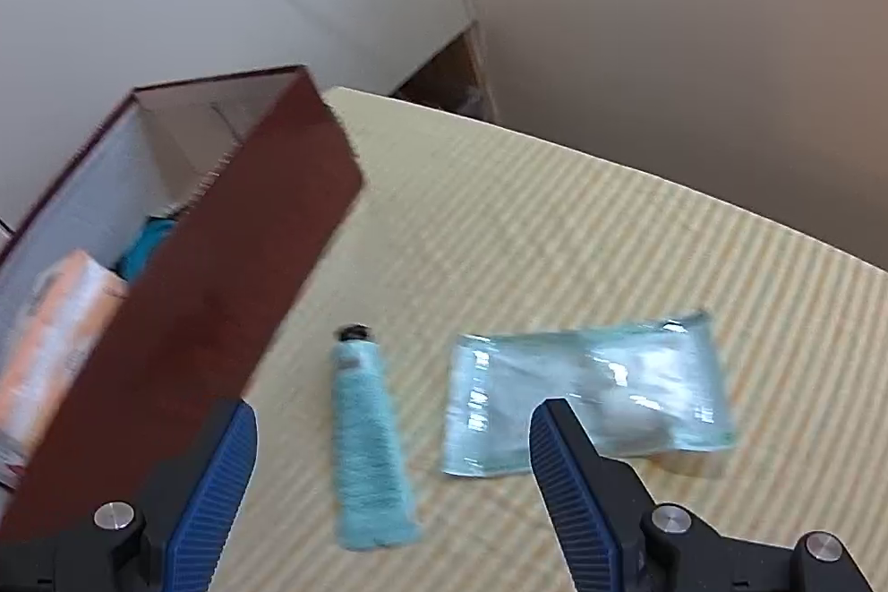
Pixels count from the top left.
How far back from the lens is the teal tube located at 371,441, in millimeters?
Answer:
254 mm.
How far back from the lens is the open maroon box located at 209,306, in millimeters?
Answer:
281 mm.
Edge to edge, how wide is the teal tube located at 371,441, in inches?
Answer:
Best guess: 1.3 in.
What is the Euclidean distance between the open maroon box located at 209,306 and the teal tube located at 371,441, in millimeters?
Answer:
I'd say 109 mm.
